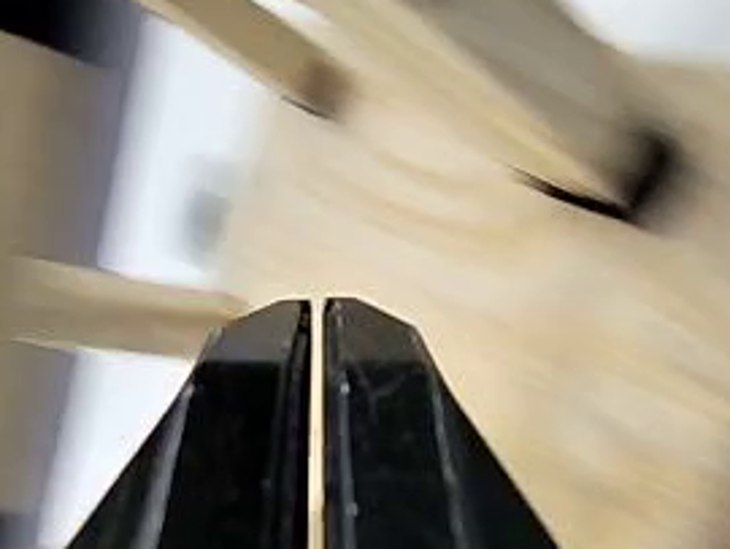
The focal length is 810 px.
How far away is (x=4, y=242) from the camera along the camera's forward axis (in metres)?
0.097

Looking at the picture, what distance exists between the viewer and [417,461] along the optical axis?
0.066 meters

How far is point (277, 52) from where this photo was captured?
0.247 metres

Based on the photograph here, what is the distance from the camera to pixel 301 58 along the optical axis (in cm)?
25.2

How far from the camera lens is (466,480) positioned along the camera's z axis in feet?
0.215

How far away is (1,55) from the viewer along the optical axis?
0.093 metres

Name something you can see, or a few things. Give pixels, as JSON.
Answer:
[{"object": "seat board", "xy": [688, 296]}]

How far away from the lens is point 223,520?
0.200ft

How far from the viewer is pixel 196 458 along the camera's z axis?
66mm
